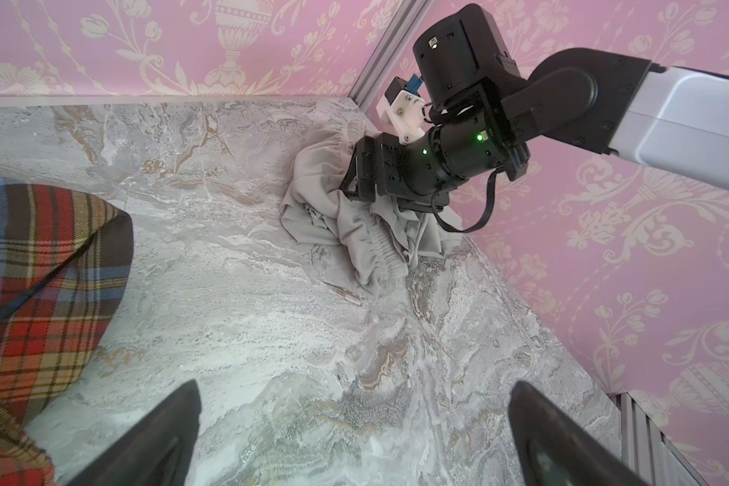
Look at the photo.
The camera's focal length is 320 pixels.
left or right of the jaws: the plaid cloth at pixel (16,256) Answer: Left, judging by the image.
What distance is the plaid cloth from the camera at in m? A rough figure will do. Answer: Approximately 0.19m.
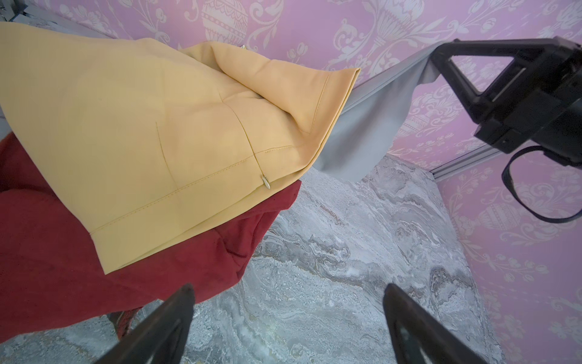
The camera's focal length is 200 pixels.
left or right of the jaws: the mustard-yellow cloth at pixel (154,132) Answer: Left, judging by the image.
What distance is the red cloth at pixel (57,290) from the camera at in m? A rough figure will do. Answer: Approximately 0.17m.
